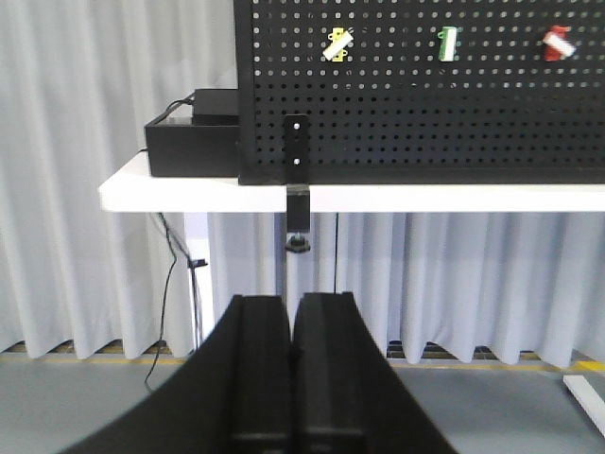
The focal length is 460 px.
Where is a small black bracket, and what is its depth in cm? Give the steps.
Pixel: (295, 123)
Edges: (296, 114), (298, 252)
Size in the image = √((298 − 296)² + (252 − 114)²) = 138 px
Physical size ≈ 18.1 cm
Distance from the camera = focal length × physical size / size in the image = 460 × 18.1 / 138 = 60.3 cm
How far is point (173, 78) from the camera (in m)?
1.299
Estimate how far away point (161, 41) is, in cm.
124.9
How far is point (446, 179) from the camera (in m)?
0.613
